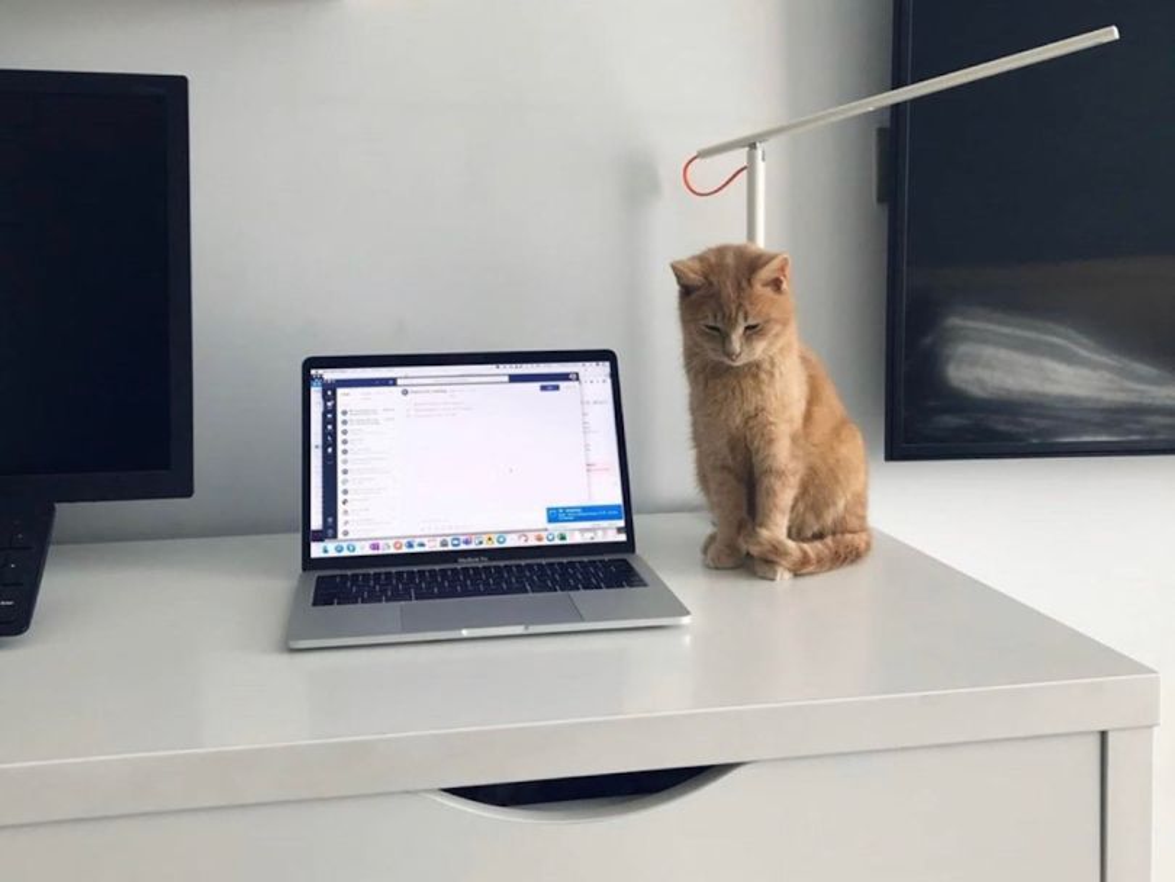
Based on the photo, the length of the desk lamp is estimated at 0.40 m.
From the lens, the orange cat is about 1.59 m away.
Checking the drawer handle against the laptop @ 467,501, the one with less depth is the drawer handle.
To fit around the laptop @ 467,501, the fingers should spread 0.29 m.
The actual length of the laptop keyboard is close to 0.28 m.
